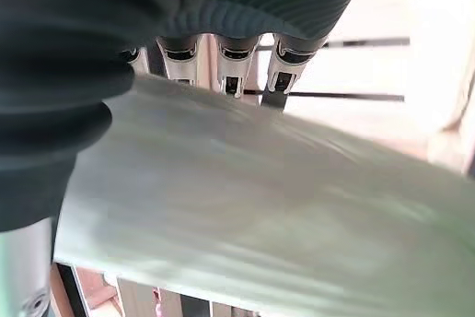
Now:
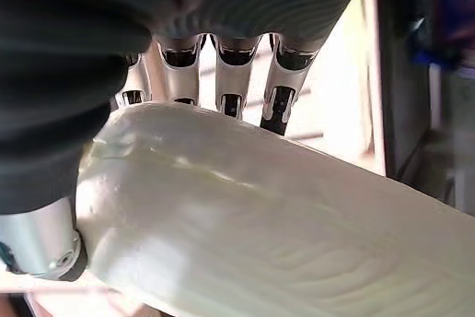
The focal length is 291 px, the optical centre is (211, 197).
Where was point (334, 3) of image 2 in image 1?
on the gripper
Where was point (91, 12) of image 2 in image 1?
on the gripper
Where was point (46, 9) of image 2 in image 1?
on the gripper
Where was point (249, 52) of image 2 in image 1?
on the gripper
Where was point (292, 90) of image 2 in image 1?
on the gripper
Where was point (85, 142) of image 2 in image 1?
on the gripper
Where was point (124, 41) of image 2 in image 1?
on the gripper
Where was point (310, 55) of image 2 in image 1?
on the gripper
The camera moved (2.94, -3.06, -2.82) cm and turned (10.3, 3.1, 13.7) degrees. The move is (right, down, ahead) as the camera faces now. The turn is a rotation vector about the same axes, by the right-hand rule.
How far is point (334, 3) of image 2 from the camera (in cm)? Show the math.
In image 1: it moves with the camera, so can't triangulate
Depth by eye ≈ 7.3 cm
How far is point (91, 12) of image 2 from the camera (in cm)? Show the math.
In image 1: it moves with the camera, so can't triangulate
Depth by eye ≈ 4.6 cm
